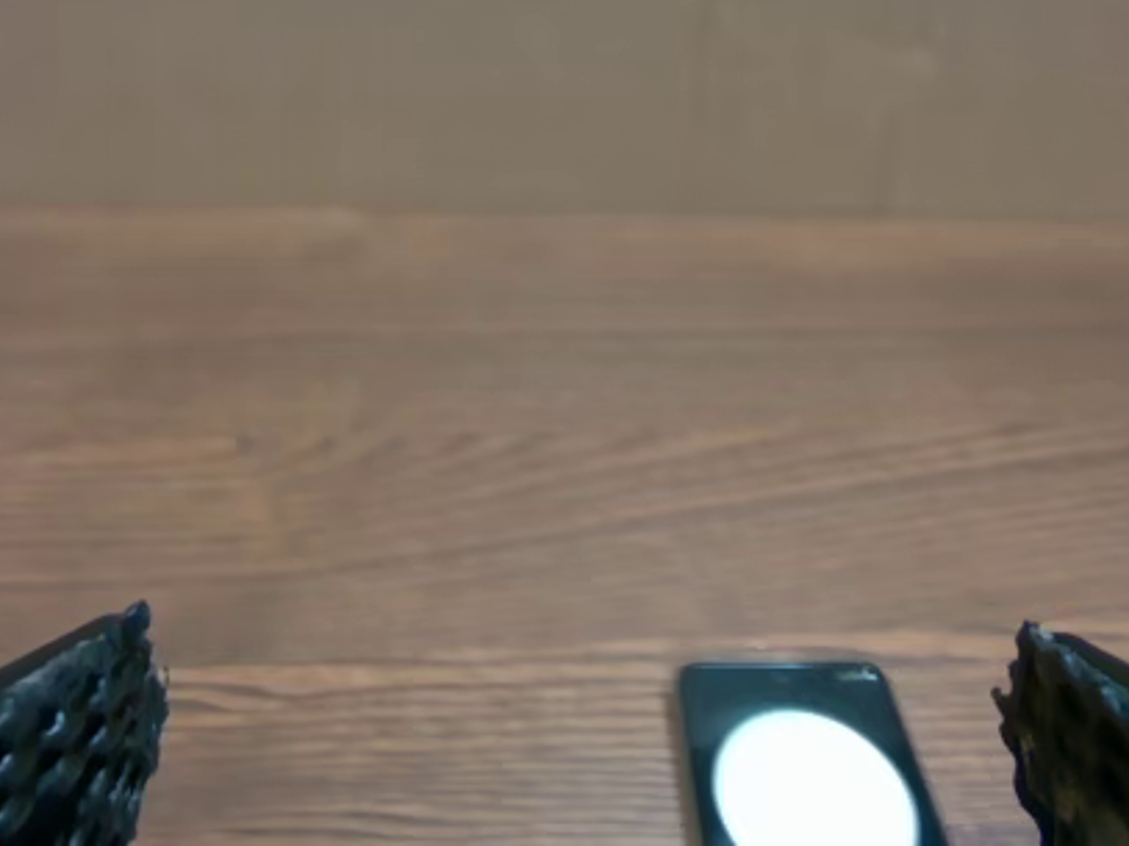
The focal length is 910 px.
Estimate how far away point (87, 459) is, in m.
0.371
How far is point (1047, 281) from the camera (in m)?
0.571
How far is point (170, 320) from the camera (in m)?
0.467
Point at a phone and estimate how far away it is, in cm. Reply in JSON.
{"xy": [797, 744], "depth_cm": 27.4}
